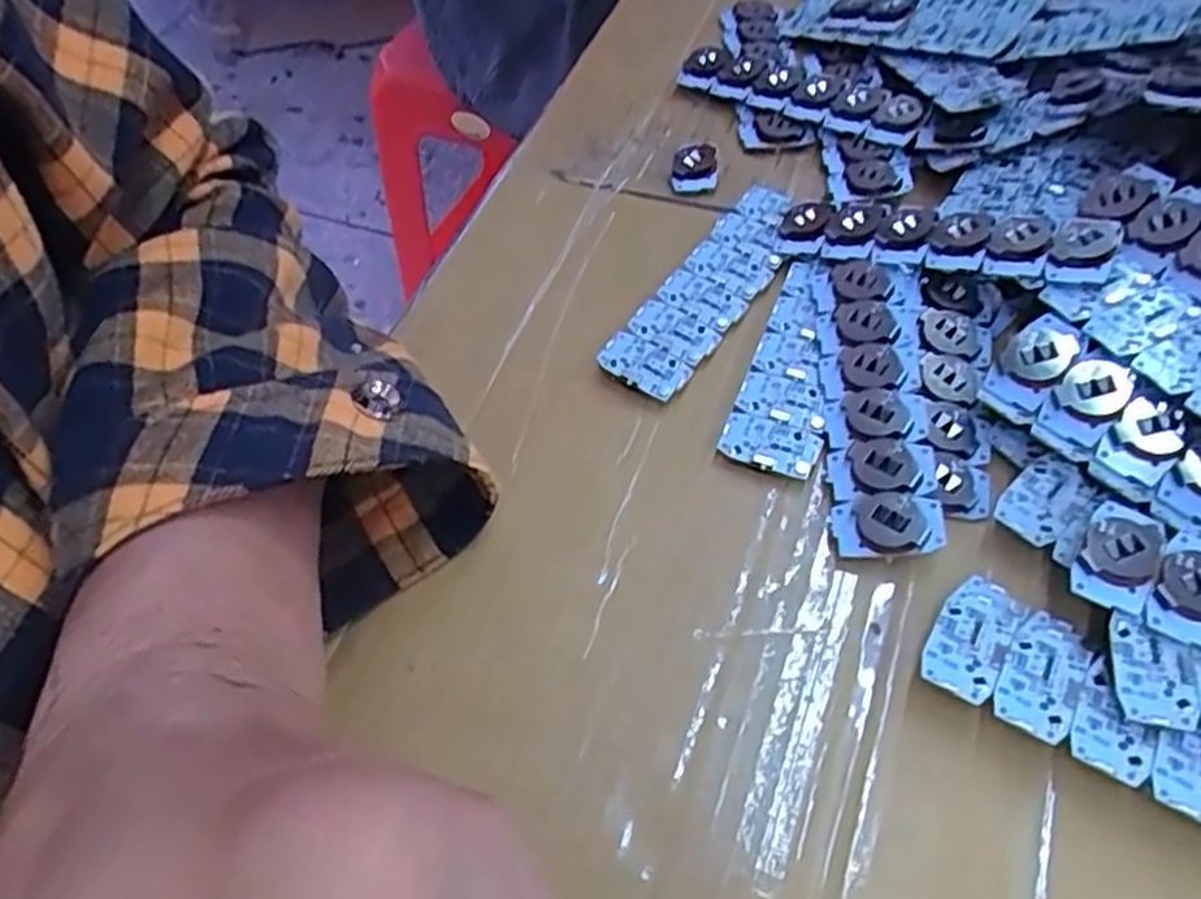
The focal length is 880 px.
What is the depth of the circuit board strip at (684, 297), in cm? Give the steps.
Endpoints: (790, 202), (625, 385)
Actual span ≈ 8.6 cm
Span in pixels = sqrt((790 - 625)^2 + (385 - 202)^2) = 246 px
Depth = focal length * actual span / span in pixels = 880 * 8.6 / 246 = 30.8 cm
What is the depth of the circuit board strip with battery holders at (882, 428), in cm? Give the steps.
Endpoints: (848, 261), (891, 558)
Actual span ≈ 9.3 cm
Span in pixels = sqrt((891 - 848)^2 + (558 - 261)^2) = 300 px
Depth = focal length * actual span / span in pixels = 880 * 9.3 / 300 = 27.3 cm
